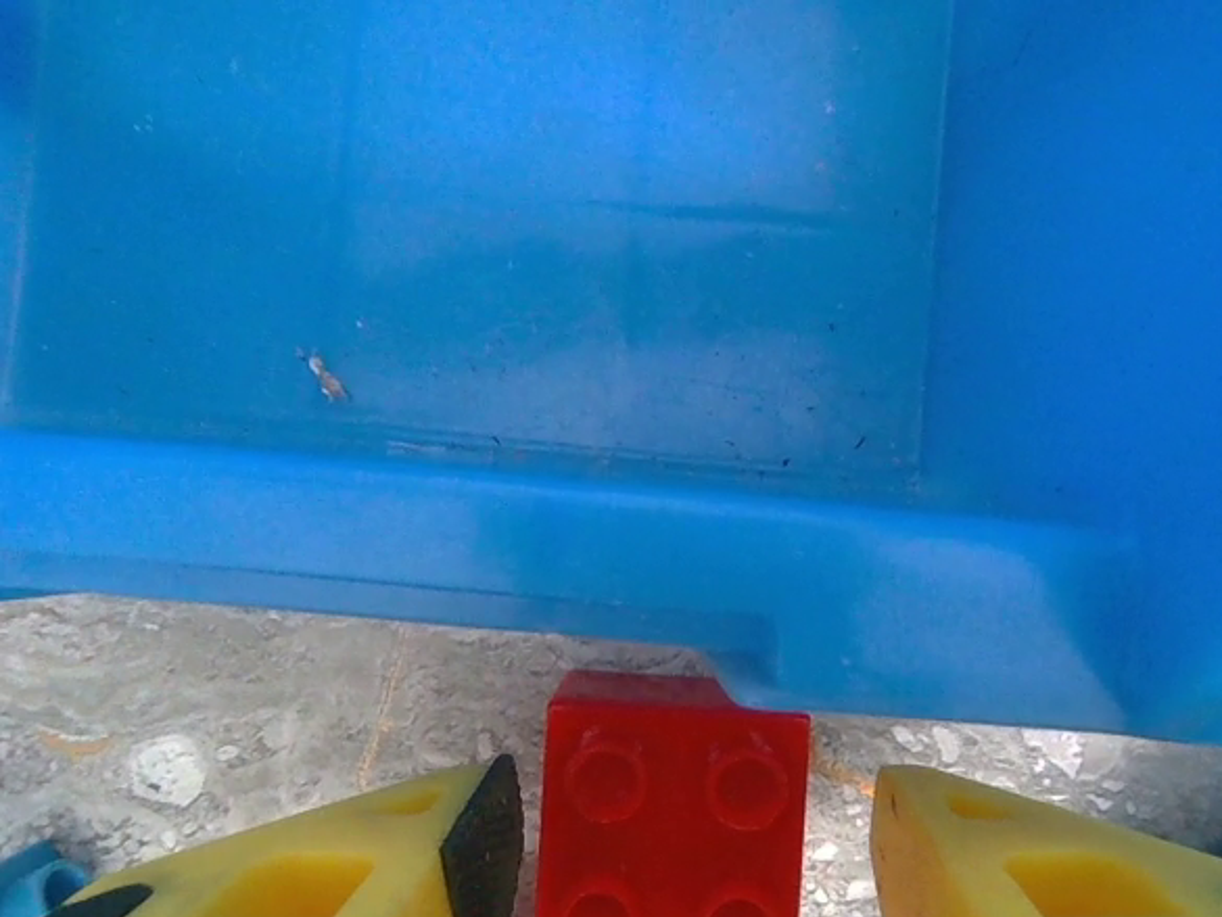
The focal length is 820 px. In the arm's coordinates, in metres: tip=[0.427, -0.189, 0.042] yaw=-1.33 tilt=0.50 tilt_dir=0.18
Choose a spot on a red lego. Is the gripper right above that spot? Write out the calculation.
Red lego: pixel (673, 836)
Where the gripper would land: (689, 800)
Gap right in the picture ≈ -0.002 m
Gap up in the picture ≈ -0.005 m
Picture right, in the arm's axes = (cos(yaw), sin(yaw)) = (cos(-1.33), sin(-1.33)) = (0.238, -0.971)
Picture up, in the arm's axes = (-sin(yaw), cos(yaw)) = (0.971, 0.238)
Move = gap right × picture right + gap up × picture up = -0.002 × (0.238, -0.971) + (-0.005) × (0.971, 0.238) = (-0.005, 0.001) m
New position = tip + move = (0.427, -0.189) + (-0.005, 0.001) = (0.422, -0.188) m
Length of the move = √((-0.005)² + 0.001²) = 0.005 m
Lined up (within 0.02 m)? 0.005 < 0.02, so yes
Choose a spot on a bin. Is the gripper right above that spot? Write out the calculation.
Bin: pixel (523, 554)
Where the gripper would land: (689, 800)
Gap right in the picture ≈ -0.013 m
Gap up in the picture ≈ 0.029 m
Picture right, in the arm's axes = (cos(yaw), sin(yaw)) = (cos(-1.33), sin(-1.33)) = (0.238, -0.971)
Picture up, in the arm's axes = (-sin(yaw), cos(yaw)) = (0.971, 0.238)
Move = gap right × picture right + gap up × picture up = -0.013 × (0.238, -0.971) + 0.029 × (0.971, 0.238) = (0.025, 0.020) m
New position = tip + move = (0.427, -0.189) + (0.025, 0.020) = (0.452, -0.169) m
Length of the move = √(0.025² + 0.020²) = 0.032 m
Lined up (within 0.02 m)? 0.032 ≥ 0.02, so no
